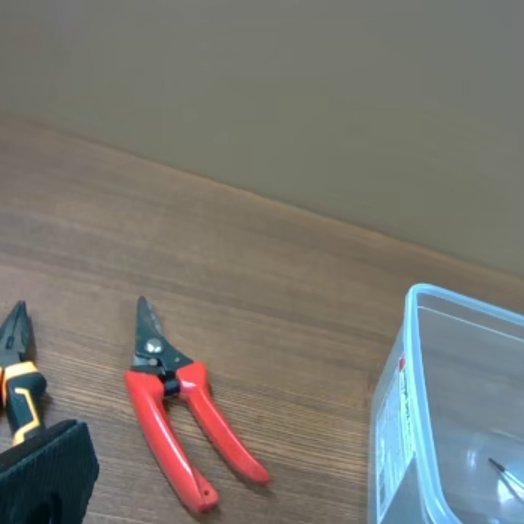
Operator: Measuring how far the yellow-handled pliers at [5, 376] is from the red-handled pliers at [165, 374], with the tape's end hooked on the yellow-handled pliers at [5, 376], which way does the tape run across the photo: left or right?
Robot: Right
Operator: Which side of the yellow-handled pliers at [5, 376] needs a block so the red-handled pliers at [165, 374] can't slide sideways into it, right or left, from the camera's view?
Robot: Right
